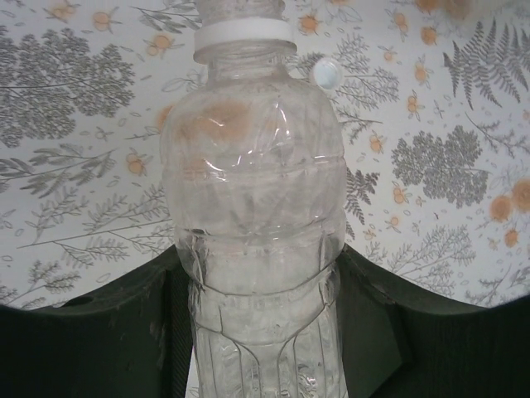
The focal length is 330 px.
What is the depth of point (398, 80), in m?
0.334
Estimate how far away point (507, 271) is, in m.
0.378
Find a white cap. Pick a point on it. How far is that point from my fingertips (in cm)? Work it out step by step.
Where the fingertips would meet: at (264, 240), depth ≈ 14.9 cm
White cap: at (328, 73), depth ≈ 31.2 cm
Forward = object depth − fingertip depth = 31.2 − 14.9 = 16.3 cm
Right of the fingertips ≈ 6.3 cm
Down from the fingertips ≈ -14.1 cm
Total distance = √(forward² + right² + down²) = √(16.3² + 6.3² + (-14.1)²) = 22.5 cm
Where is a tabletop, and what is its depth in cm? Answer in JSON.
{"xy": [464, 249], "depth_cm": 36.0}
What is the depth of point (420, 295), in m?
0.078
